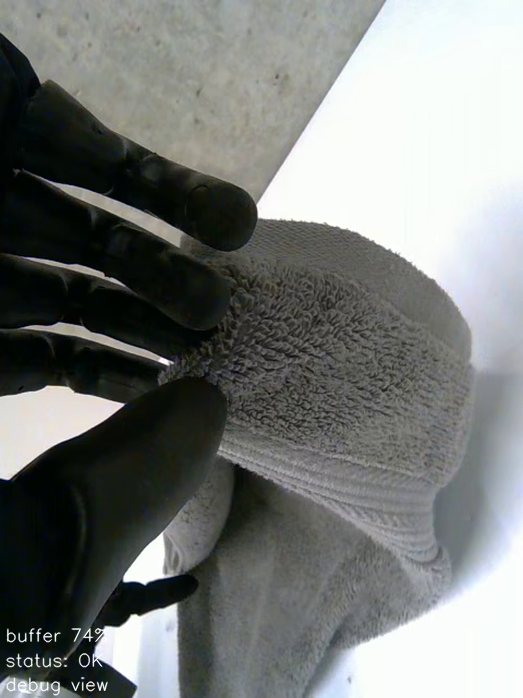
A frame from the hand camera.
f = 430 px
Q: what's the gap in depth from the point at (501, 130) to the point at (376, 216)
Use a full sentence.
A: From the viewpoint, the point at (376, 216) is farther than the point at (501, 130) by approximately 10.9 centimeters.
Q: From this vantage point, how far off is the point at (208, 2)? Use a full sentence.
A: The distance between the camera and the point at (208, 2) comes out to 55.4 centimeters.
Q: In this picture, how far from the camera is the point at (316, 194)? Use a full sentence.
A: The point at (316, 194) appears at a camera distance of 58.3 centimeters.
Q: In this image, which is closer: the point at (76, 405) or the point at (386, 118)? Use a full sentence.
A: Of the two, the point at (76, 405) and the point at (386, 118), the one nearest the camera is the point at (386, 118).
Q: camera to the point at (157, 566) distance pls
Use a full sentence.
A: The point at (157, 566) lies at roughly 65.2 centimeters from the camera.
